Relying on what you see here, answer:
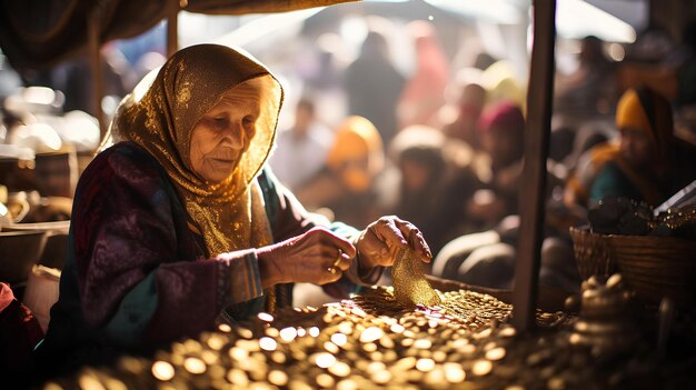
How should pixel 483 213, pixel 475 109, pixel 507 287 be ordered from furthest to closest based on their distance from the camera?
pixel 475 109 → pixel 483 213 → pixel 507 287

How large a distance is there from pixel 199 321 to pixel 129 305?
19 centimetres

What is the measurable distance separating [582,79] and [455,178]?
275 cm

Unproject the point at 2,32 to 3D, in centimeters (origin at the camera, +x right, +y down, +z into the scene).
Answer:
(-199, -94, 388)

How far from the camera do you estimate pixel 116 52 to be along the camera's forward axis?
372 inches

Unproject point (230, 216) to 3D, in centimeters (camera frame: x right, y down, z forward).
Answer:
(-42, 8, 241)

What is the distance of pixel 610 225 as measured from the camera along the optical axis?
8.31 ft

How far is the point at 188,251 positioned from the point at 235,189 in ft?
1.29

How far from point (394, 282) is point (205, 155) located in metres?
0.75

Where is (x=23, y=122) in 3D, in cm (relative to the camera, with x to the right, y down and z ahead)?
(-276, -61, 572)

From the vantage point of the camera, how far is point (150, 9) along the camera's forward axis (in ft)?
11.1

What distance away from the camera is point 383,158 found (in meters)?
7.95

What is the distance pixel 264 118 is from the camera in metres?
2.49

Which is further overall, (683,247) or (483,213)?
(483,213)

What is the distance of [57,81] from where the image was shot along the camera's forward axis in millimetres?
8164

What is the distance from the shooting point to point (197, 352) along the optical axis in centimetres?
170

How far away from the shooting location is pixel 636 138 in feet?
14.1

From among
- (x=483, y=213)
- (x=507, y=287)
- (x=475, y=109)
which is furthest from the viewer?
(x=475, y=109)

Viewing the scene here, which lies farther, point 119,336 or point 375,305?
point 375,305

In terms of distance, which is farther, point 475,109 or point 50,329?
point 475,109

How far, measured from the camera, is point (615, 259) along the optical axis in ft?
7.77

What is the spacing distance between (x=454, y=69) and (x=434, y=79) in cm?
55

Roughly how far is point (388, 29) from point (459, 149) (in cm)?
305
